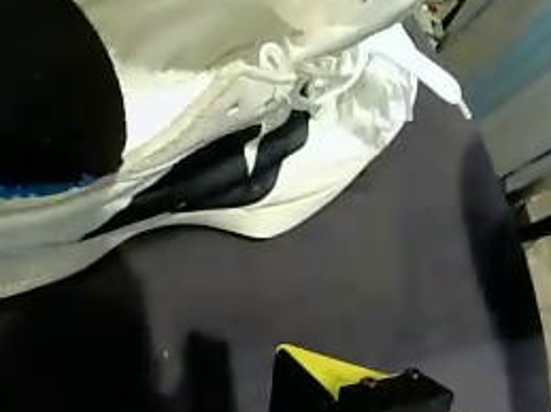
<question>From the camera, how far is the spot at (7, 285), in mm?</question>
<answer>158</answer>
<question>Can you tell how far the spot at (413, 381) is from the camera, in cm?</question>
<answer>9.2</answer>
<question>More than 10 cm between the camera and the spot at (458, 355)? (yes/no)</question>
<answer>Yes.</answer>
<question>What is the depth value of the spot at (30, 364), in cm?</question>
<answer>16.1</answer>
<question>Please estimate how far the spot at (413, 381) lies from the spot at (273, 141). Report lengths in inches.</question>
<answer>4.0</answer>
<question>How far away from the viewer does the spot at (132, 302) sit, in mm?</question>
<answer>189</answer>
